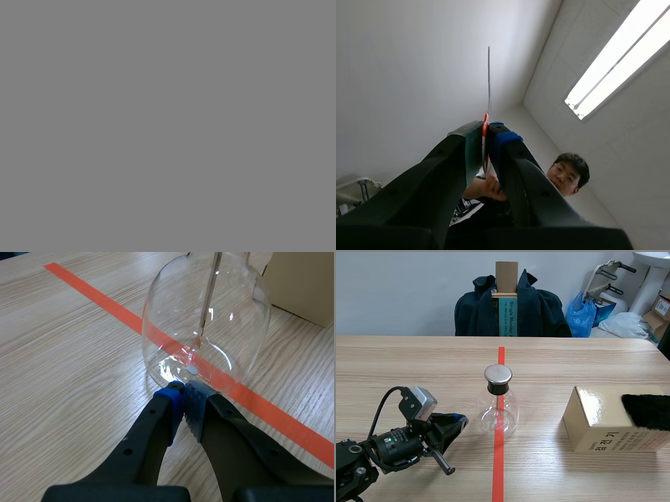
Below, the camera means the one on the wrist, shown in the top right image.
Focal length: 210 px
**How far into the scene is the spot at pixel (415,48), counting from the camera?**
3.6 feet

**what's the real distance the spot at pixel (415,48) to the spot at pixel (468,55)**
1.2 feet

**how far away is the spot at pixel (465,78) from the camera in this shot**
5.1 feet

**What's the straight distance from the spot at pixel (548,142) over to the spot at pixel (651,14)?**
5.7 feet

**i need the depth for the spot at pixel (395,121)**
4.8 feet

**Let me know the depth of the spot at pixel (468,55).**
4.5 feet

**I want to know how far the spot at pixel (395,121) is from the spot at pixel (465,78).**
2.0 feet

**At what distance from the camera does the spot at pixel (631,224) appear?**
6.6 feet

